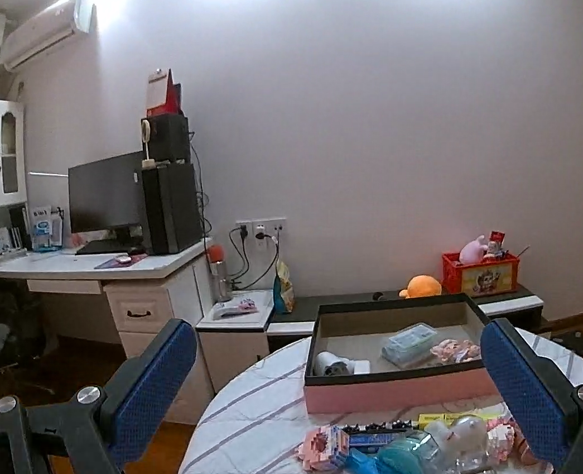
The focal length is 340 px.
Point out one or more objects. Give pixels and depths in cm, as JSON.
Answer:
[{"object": "pink-sided box", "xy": [400, 391], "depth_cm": 38.1}, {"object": "desk", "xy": [121, 273], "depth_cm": 117.8}]

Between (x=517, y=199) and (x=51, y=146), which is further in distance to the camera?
(x=51, y=146)

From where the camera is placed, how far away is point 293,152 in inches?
60.81

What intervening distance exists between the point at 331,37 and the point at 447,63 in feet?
1.878

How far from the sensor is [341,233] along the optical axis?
1.583 m

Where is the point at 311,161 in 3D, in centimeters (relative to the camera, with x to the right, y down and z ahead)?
(8.6, -34.2, 154.2)

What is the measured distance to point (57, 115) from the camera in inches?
67.13

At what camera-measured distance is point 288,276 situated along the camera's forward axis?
1.549 meters

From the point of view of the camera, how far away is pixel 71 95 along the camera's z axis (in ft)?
5.469

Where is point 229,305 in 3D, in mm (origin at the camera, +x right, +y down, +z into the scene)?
(-285, 308, 1531)

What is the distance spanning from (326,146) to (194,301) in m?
0.890

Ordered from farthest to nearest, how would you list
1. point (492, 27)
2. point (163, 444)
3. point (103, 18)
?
point (103, 18), point (492, 27), point (163, 444)

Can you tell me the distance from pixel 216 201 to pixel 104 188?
593 millimetres

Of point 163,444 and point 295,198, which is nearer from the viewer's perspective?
point 163,444

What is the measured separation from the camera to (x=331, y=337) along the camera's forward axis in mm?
601

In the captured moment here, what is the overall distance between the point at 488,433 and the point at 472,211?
1.422 m

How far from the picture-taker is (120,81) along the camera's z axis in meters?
1.603

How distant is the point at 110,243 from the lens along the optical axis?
158.9 cm
